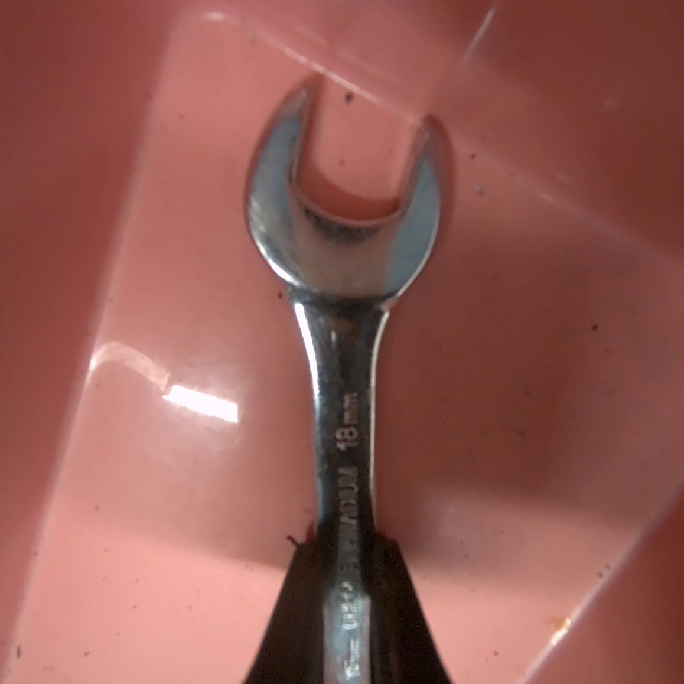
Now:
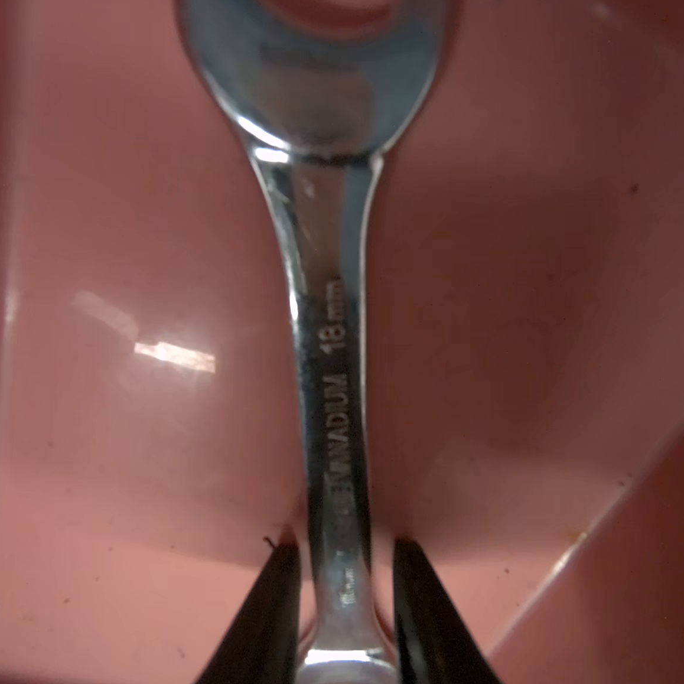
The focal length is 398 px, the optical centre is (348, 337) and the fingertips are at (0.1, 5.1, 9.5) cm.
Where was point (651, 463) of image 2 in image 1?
[626, 558]
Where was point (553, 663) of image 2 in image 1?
out of view
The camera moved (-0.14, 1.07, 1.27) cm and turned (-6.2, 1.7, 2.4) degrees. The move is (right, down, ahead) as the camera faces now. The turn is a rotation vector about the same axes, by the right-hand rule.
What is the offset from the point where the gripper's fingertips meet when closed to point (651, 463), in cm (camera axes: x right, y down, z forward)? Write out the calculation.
Same point in image 1: (626, 558)
Lens distortion: small
With the camera's turn undone = (626, 558) rotated by (6.2, -1.7, -2.4) degrees = (603, 491)
Shift in x = 603 - 651 = -48 px
Pixels from centre = 603 - 348 = 255 px
Depth = (focal length × move right - pixels from centre × move ahead) / shift = (398 × (-0.14) - 255 × 1.27) / (-48) = (-55.72 - 323.85) / (-48) = -379.57 / (-48) = 7.9 cm
Right of the camera ≈ 6.1 cm
Down from the camera ≈ 2.3 cm
Offset = (right, down, depth) - fingertips = (6.1, 2.3, 7.9) - (0.1, 5.1, 9.5) = (6.0, -2.8, -1.6) cm
Would closing now pinch that exact spot? no
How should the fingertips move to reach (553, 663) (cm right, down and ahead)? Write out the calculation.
Same point in image 1: out of view, so can't triangulate
Depth by eye ≈ 9.5 cm
Right of the camera ≈ 4.9 cm
Down from the camera ≈ 7.3 cm
Offset = (right, down, depth) - fingertips = (4.9, 7.3, 9.5) - (0.1, 5.1, 9.5) = (4.8, 2.2, 0.0) cm
Would closing now pinch that exact spot? no
